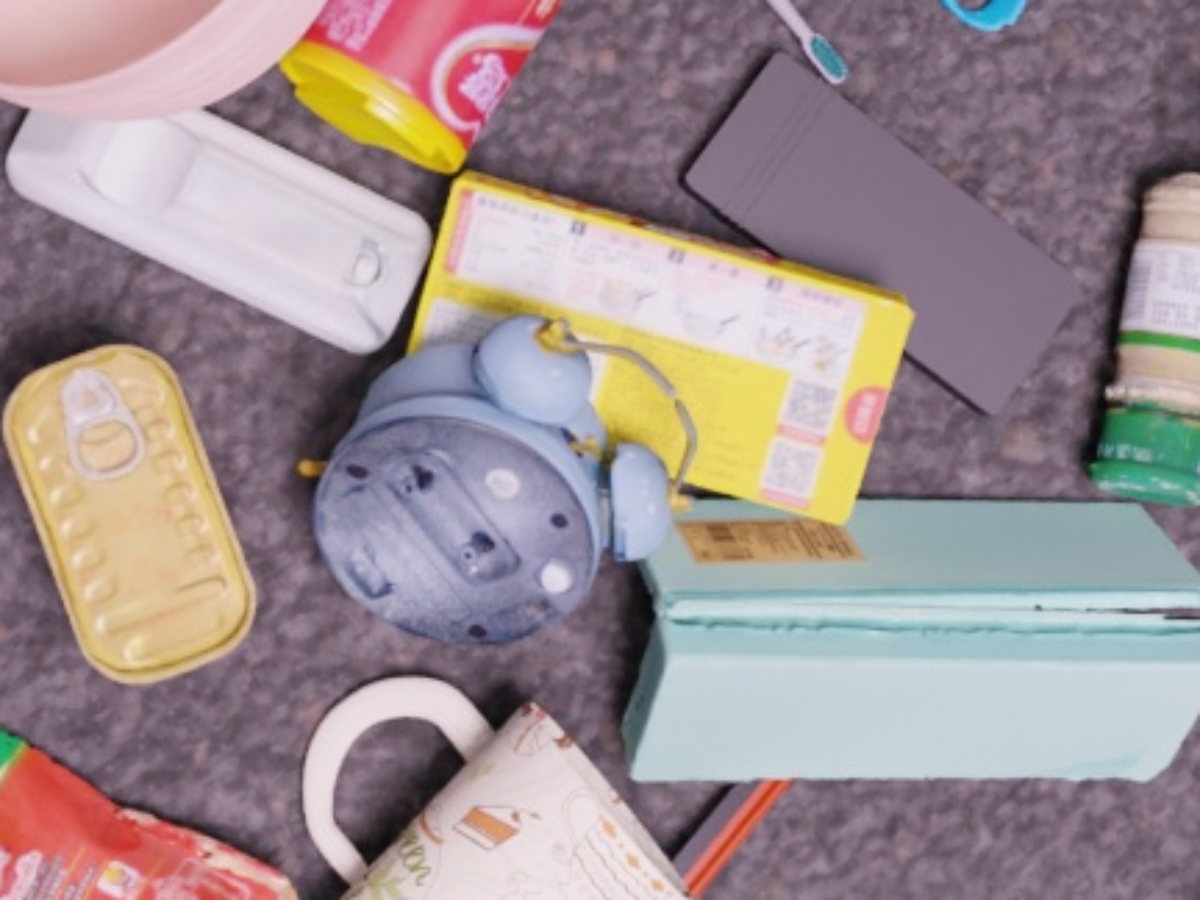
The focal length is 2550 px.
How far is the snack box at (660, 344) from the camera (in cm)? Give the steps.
Opposite edges: (424, 281), (884, 418)
True size across the line of sight ≈ 15.4 cm
Apparent size = √((884 − 424)² + (418 − 281)²) = 480 px
Distance = focal length × true size ÷ apparent size = 2550 × 15.4 ÷ 480 = 81.8 cm
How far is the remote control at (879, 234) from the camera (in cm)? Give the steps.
Opposite edges: (725, 115), (1041, 356)
True size across the line of sight ≈ 13.4 cm
Apparent size = √((1041 − 725)² + (356 − 115)²) = 397 px
Distance = focal length × true size ÷ apparent size = 2550 × 13.4 ÷ 397 = 86.1 cm
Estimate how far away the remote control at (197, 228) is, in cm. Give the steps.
Opposite edges: (29, 113), (413, 298)
True size across the line of sight ≈ 13.6 cm
Apparent size = √((413 − 29)² + (298 − 113)²) = 426 px
Distance = focal length × true size ÷ apparent size = 2550 × 13.6 ÷ 426 = 81.4 cm
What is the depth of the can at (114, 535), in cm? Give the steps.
Opposite edges: (72, 354), (189, 672)
True size across the line of sight ≈ 10.4 cm
Apparent size = √((189 − 72)² + (672 − 354)²) = 339 px
Distance = focal length × true size ÷ apparent size = 2550 × 10.4 ÷ 339 = 78.2 cm
